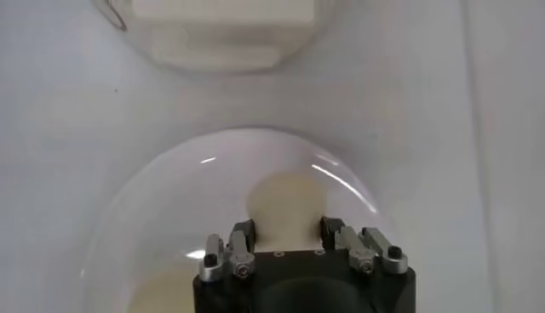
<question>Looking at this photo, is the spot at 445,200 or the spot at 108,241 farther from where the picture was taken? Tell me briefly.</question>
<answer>Farther: the spot at 445,200</answer>
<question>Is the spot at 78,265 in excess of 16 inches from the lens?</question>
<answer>No</answer>
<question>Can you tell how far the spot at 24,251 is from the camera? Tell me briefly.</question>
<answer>Close to 10.4 inches.</answer>
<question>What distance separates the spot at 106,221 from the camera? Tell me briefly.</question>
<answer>Around 10.4 inches.</answer>
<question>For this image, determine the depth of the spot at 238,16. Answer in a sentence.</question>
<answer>I'd estimate 5.1 inches.</answer>
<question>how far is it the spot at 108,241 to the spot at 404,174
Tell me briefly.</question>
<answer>13.3 inches or so.</answer>
